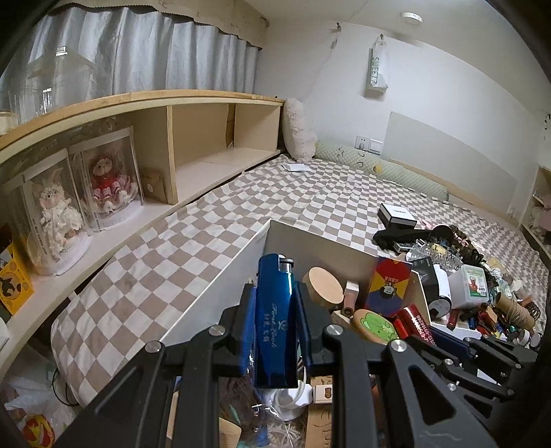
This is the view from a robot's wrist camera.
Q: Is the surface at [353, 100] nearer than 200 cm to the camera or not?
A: yes
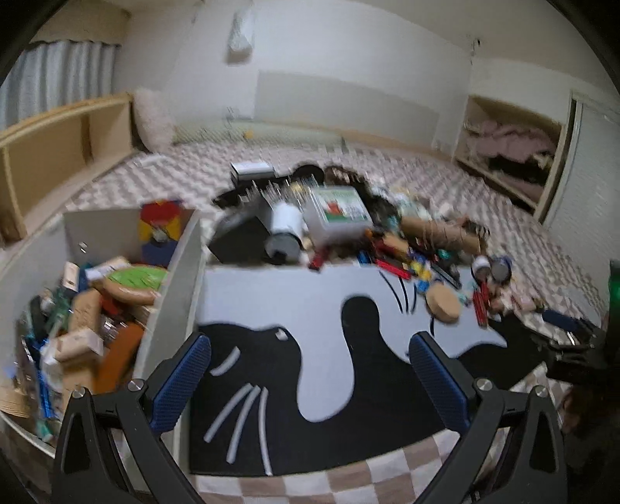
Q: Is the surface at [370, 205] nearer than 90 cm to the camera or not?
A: yes
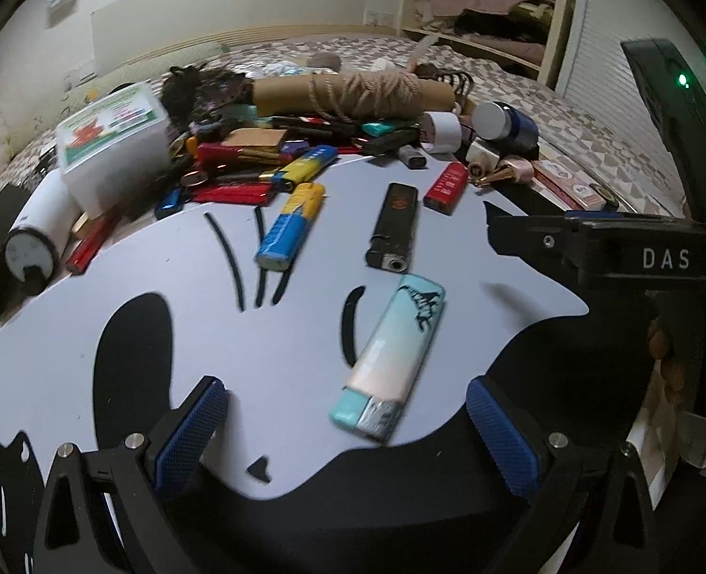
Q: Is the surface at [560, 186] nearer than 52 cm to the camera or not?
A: yes
